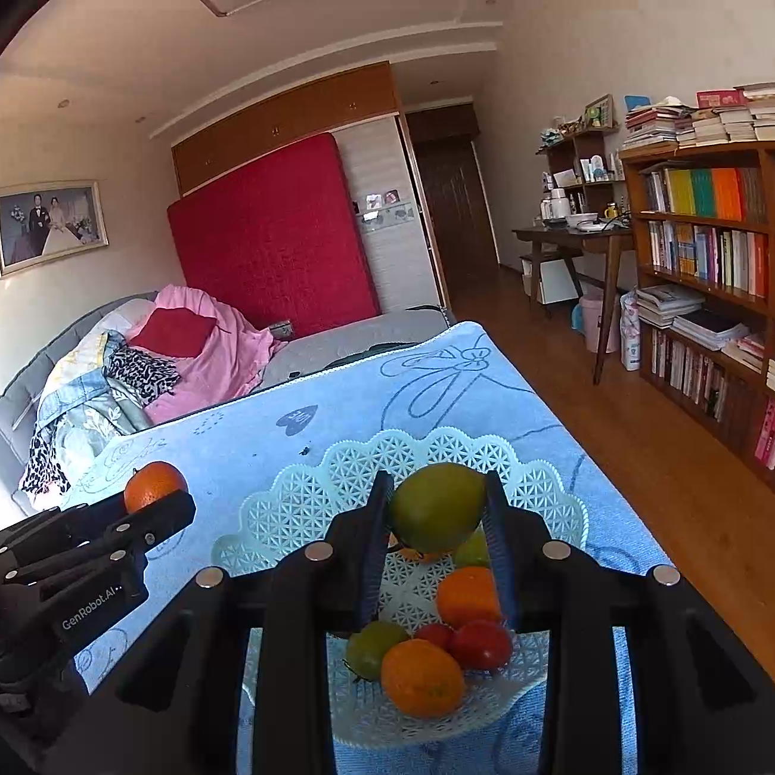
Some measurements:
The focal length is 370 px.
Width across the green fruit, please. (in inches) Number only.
1.1

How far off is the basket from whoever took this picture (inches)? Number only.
9.5

